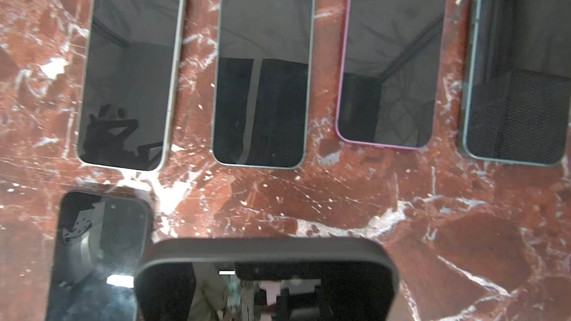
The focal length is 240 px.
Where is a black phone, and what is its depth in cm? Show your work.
Position in the image: (394, 23)
Edge pixels: (343, 48), (439, 58)
Size in the image = sqrt((439 - 343)^2 + (58 - 48)^2) = 97 px
True size: about 7.0 cm
Distance = focal length * true size / size in the image = 240 * 7.0 / 97 = 17.3 cm
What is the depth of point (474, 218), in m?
0.18
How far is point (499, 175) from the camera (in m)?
0.18
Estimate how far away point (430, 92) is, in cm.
17.7
